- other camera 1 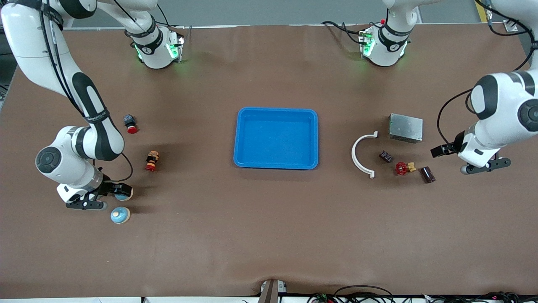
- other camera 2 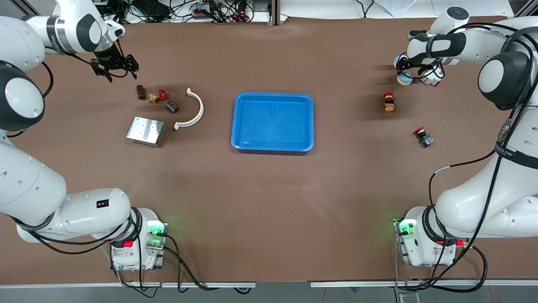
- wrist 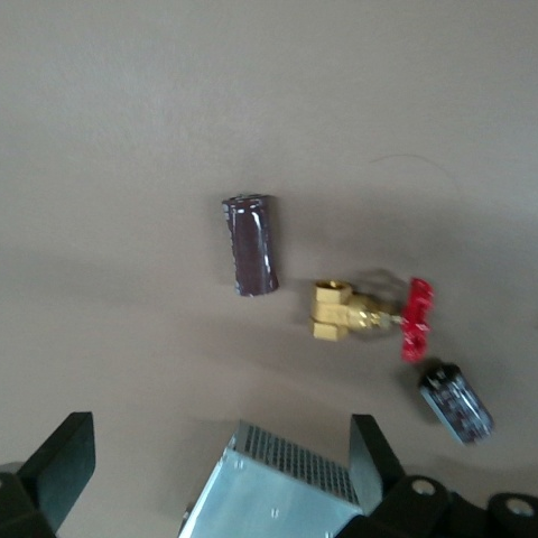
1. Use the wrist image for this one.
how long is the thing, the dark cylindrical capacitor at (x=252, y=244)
2.5 inches
